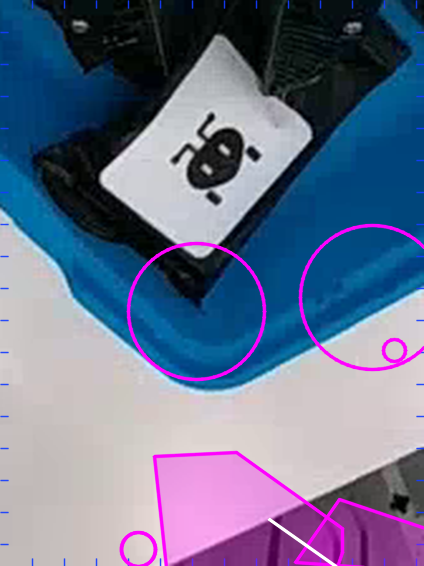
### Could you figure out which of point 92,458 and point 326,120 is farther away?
Point 92,458.

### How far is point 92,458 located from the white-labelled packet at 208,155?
9.7 inches.

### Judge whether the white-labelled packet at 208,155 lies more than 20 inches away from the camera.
No.

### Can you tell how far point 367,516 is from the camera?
67.1 inches.

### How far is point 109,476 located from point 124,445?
1.3 inches.

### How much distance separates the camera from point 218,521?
16.1 inches.

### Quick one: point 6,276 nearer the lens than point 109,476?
Yes.

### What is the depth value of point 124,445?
14.2 inches.

